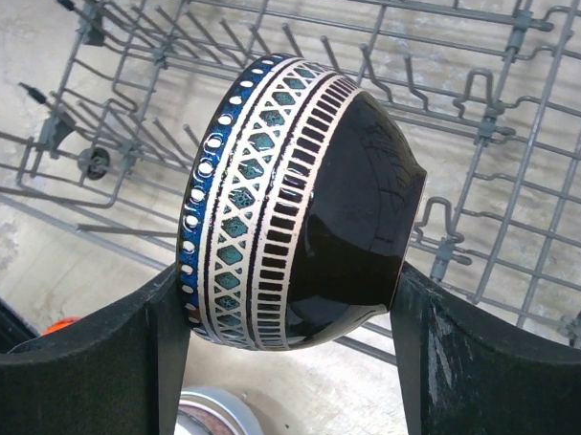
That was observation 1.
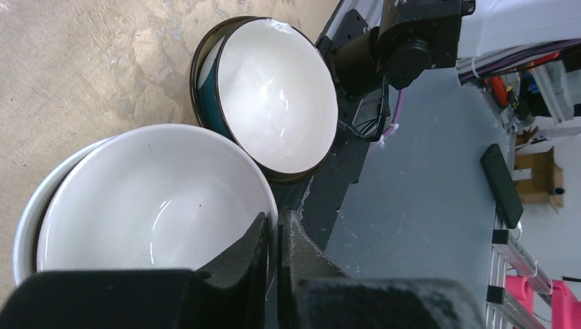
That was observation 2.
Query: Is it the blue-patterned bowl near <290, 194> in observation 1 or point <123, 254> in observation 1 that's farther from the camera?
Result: point <123, 254> in observation 1
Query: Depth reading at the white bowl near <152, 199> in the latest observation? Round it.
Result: 16 cm
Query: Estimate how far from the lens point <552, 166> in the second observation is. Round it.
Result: 173 cm
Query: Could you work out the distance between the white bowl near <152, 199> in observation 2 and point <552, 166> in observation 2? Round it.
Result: 226 cm
